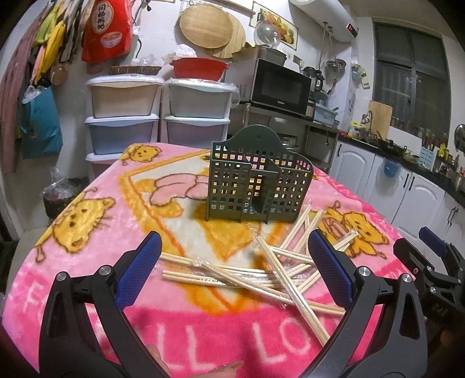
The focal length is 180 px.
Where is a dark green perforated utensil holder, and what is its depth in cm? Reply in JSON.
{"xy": [252, 176], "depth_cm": 29.3}
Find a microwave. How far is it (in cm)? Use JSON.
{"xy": [265, 83], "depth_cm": 85.8}
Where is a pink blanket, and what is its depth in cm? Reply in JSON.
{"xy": [200, 328], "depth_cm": 13.4}
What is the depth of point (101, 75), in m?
0.647
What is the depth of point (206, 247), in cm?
24.6
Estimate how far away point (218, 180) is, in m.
0.282
